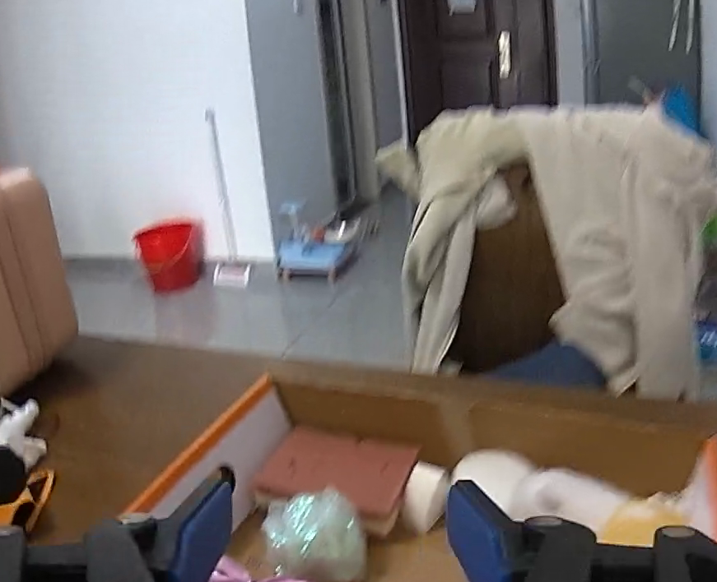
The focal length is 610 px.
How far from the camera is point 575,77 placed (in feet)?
13.080

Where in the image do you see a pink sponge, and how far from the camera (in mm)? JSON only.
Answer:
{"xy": [340, 467], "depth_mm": 401}

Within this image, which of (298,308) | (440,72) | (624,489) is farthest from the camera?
(440,72)

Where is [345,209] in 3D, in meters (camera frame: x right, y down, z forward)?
(-0.081, -0.511, 3.804)

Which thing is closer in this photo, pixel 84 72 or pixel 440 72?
pixel 84 72

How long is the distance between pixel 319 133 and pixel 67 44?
147.4 centimetres

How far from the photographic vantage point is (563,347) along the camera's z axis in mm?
910

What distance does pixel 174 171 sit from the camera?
2881 mm

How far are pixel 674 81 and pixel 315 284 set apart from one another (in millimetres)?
1904

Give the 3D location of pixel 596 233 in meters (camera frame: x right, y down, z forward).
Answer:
(0.376, -0.097, 0.919)

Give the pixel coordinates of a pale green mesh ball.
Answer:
(315,533)

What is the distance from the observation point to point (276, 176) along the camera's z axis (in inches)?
112.48

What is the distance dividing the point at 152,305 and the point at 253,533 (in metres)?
2.540

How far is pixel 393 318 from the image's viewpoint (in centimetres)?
242.3

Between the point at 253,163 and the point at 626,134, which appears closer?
the point at 626,134

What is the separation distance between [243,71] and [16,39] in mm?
1524

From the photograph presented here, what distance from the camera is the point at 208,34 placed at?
2.535 metres

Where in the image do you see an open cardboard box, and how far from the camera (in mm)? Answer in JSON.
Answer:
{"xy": [505, 413], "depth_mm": 388}

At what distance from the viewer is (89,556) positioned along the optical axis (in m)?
0.077

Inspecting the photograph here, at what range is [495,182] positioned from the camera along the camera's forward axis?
0.983m
